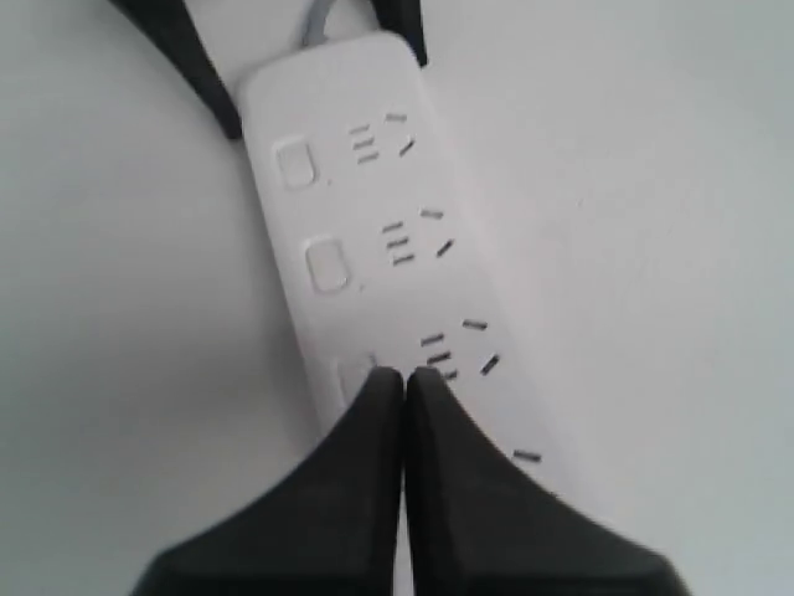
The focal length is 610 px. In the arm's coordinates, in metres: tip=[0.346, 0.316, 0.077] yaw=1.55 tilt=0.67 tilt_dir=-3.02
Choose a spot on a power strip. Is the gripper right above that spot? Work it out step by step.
Power strip: pixel (385, 276)
Where the gripper would land: (423, 454)
Offset right in the image: about -0.012 m
Offset up in the image: about 0.055 m
Image right, in the arm's axes = (cos(yaw), sin(yaw)) = (cos(1.55), sin(1.55)) = (0.021, 1.000)
Image up, in the arm's axes = (-sin(yaw), cos(yaw)) = (-1.000, 0.021)
Move = offset right * image right + offset up * image up = -0.012 * (0.021, 1.000) + 0.055 * (-1.000, 0.021) = (-0.055, -0.011) m
New position = tip + move = (0.346, 0.316) + (-0.055, -0.011) = (0.291, 0.305) m
Distance to move = sqrt((-0.055)^2 + (-0.011)^2) = 0.056 m
Lined up (within 0.02 m)? 0.056 >= 0.02, so no
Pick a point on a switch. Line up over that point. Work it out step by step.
Switch: pixel (295, 164)
Where the gripper would land: (423, 454)
Offset right in the image: about -0.044 m
Offset up in the image: about 0.097 m
Image right, in the arm's axes = (cos(yaw), sin(yaw)) = (cos(1.55), sin(1.55)) = (0.021, 1.000)
Image up, in the arm's axes = (-sin(yaw), cos(yaw)) = (-1.000, 0.021)
Move = offset right * image right + offset up * image up = -0.044 * (0.021, 1.000) + 0.097 * (-1.000, 0.021) = (-0.098, -0.042) m
New position = tip + move = (0.346, 0.316) + (-0.098, -0.042) = (0.248, 0.274) m
Distance to move = sqrt((-0.098)^2 + (-0.042)^2) = 0.107 m
Lined up before the move (within 0.02 m)? 0.107 >= 0.02, so no
